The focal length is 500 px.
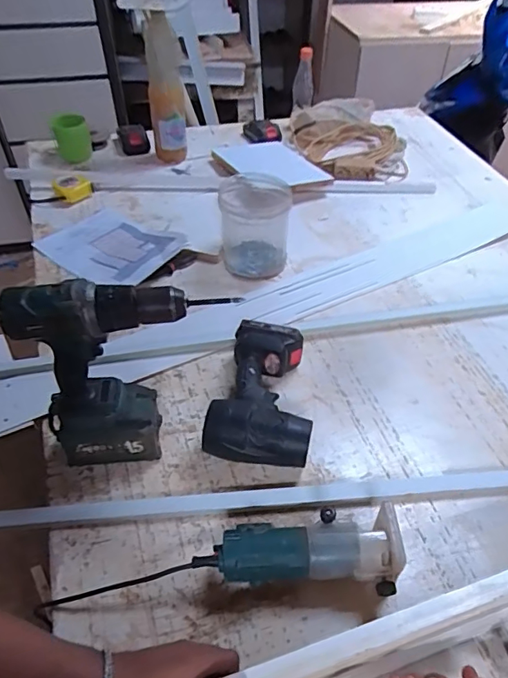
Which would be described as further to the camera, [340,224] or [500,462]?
[340,224]

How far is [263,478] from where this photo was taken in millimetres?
717

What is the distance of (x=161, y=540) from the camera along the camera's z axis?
2.118 ft

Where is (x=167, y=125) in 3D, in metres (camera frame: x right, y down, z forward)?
(-0.234, -0.572, 1.498)

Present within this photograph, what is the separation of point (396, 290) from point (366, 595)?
2.185ft

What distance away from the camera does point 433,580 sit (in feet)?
1.961

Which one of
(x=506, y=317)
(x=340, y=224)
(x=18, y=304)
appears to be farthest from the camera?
(x=340, y=224)

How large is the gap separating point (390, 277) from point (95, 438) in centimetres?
71.7

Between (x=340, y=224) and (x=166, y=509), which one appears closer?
(x=166, y=509)

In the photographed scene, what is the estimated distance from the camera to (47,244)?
125.6 cm

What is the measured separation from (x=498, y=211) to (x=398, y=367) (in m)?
0.665

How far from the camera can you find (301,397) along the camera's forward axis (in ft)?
2.755

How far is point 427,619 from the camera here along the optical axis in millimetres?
465

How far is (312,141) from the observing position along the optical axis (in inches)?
62.98

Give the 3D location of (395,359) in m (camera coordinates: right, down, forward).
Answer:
(0.262, 0.045, 0.913)

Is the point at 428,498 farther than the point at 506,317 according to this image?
No

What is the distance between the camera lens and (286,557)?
55.5 cm

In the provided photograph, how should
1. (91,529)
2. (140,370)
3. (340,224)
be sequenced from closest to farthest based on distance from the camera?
(91,529) → (140,370) → (340,224)

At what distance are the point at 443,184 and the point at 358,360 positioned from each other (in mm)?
784

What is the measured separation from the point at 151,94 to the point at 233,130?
13.38 inches

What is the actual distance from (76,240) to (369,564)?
100.1 cm

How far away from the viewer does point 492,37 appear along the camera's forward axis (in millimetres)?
1954

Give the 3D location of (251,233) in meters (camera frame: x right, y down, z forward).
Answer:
(-0.004, -0.214, 1.112)
